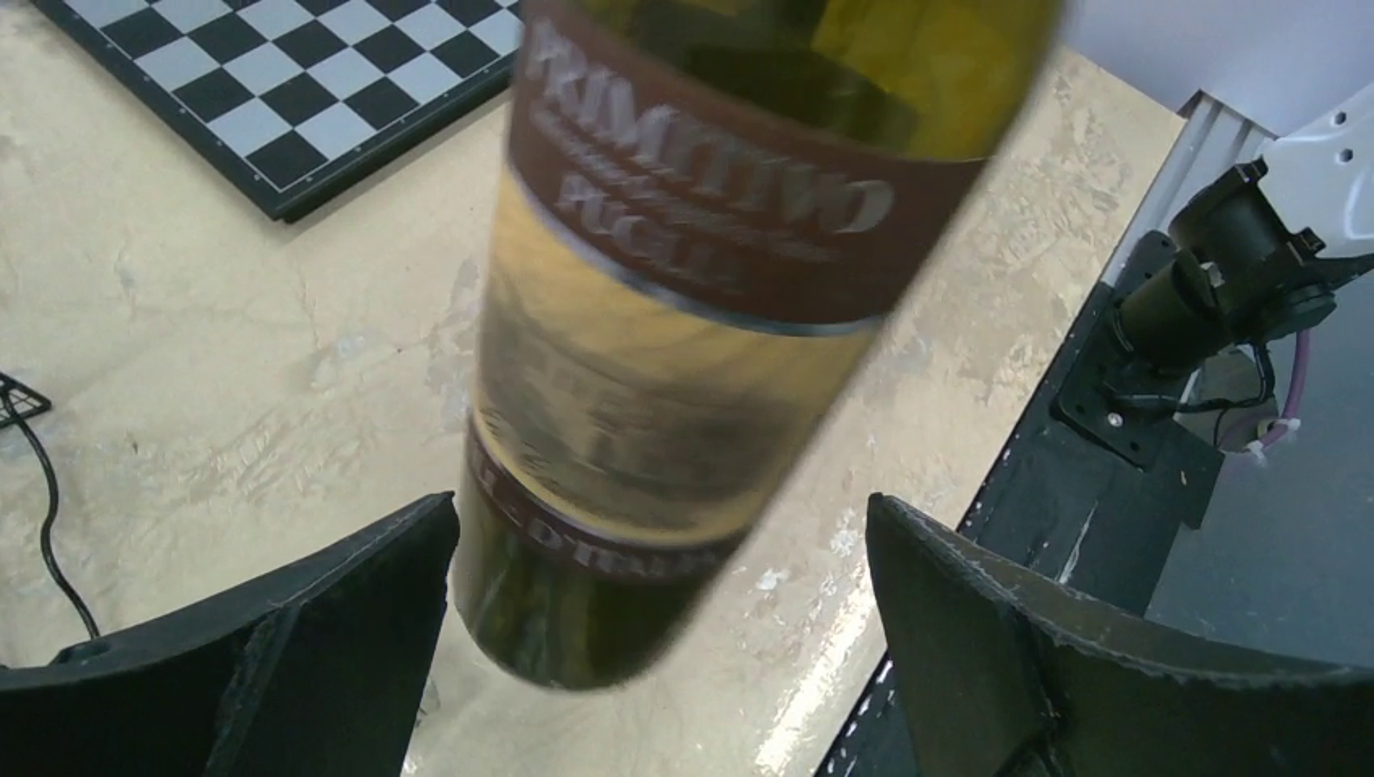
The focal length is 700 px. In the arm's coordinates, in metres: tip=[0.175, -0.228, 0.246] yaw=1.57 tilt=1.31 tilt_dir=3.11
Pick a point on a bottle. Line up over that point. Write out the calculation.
Bottle: pixel (755, 138)
Going straight down, the gripper lands at: (660, 508)
Gap right in the picture ~ 0.002 m
Gap up in the picture ~ 0.017 m
Picture right, in the arm's axes = (cos(yaw), sin(yaw)) = (cos(1.57), sin(1.57)) = (0.001, 1.000)
Picture up, in the arm's axes = (-sin(yaw), cos(yaw)) = (-1.000, 0.001)
Move = gap right * picture right + gap up * picture up = 0.002 * (0.001, 1.000) + 0.017 * (-1.000, 0.001) = (-0.017, 0.002) m
Target = tip + move = (0.175, -0.228) + (-0.017, 0.002) = (0.158, -0.226) m
Distance to move = sqrt((-0.017)**2 + 0.002**2) = 0.017 m
Already lined up (within 0.02 m)? 0.017 < 0.02, so yes
